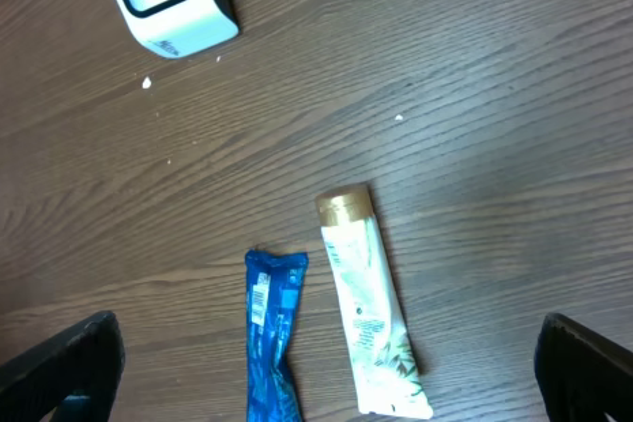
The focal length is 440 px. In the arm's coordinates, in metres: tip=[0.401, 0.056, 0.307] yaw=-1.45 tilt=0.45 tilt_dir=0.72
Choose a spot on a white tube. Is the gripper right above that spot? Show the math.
White tube: at (390, 390)
Where the gripper would land: (420, 193)
Gap right in the picture ≈ -0.020 m
Gap up in the picture ≈ -0.169 m
Picture right, in the arm's axes = (cos(yaw), sin(yaw)) = (cos(-1.45), sin(-1.45)) = (0.121, -0.993)
Picture up, in the arm's axes = (-sin(yaw), cos(yaw)) = (0.993, 0.121)
Move = gap right × picture right + gap up × picture up = -0.020 × (0.121, -0.993) + (-0.169) × (0.993, 0.121) = (-0.170, -0.001) m
New position = tip + move = (0.401, 0.056) + (-0.170, -0.001) = (0.231, 0.055) m
Length of the move = √((-0.170)² + (-0.001)²) = 0.170 m
Lined up (within 0.02 m)? 0.170 ≥ 0.02, so no
